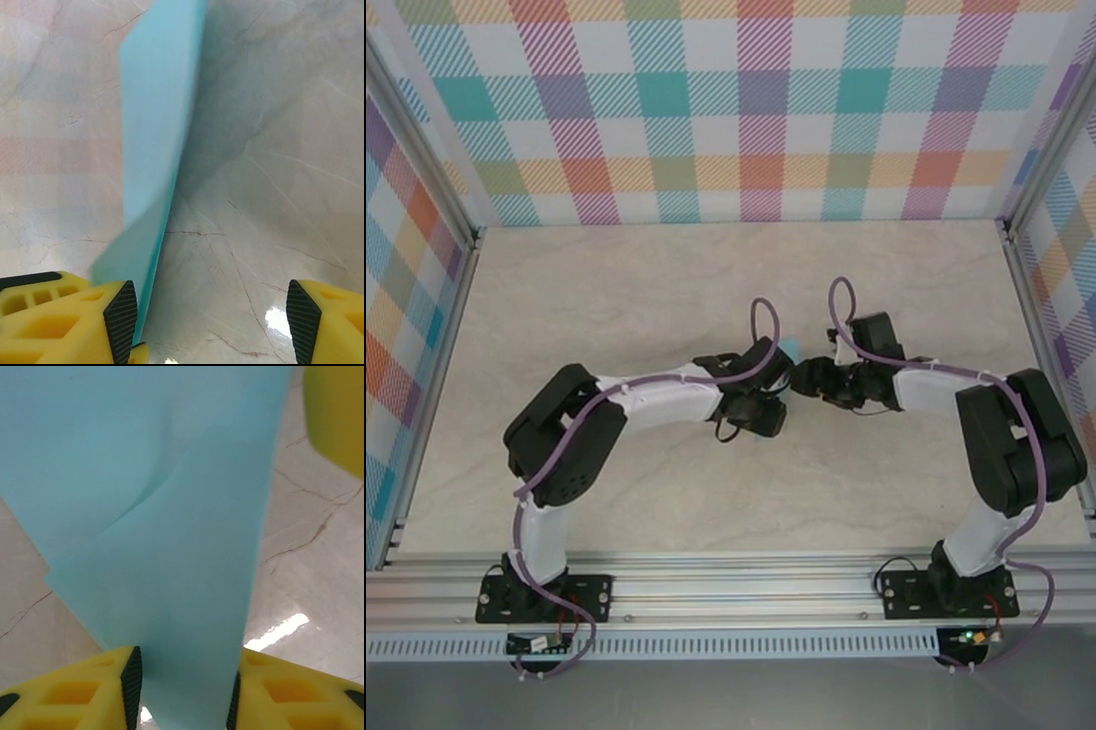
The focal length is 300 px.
**Please report the distance between the fingertips and the paper at (157, 113).
A) 5.4 inches
B) 3.6 inches**
B)

